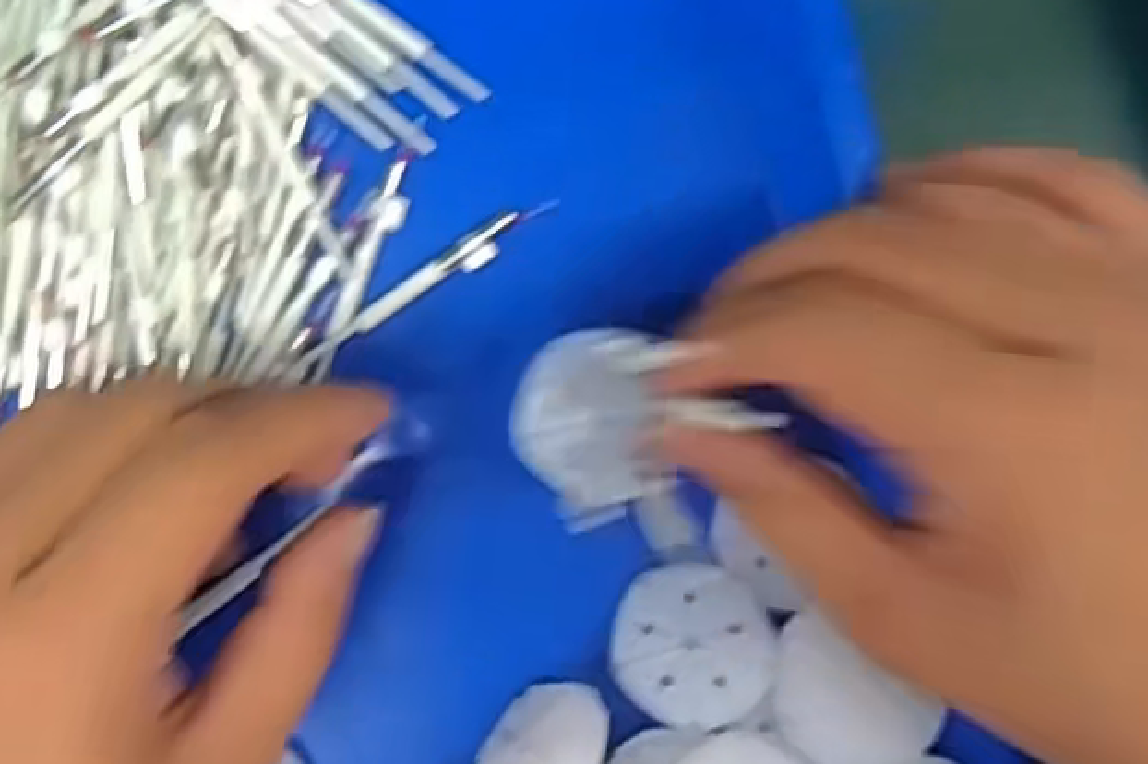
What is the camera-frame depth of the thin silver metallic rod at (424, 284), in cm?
29.8
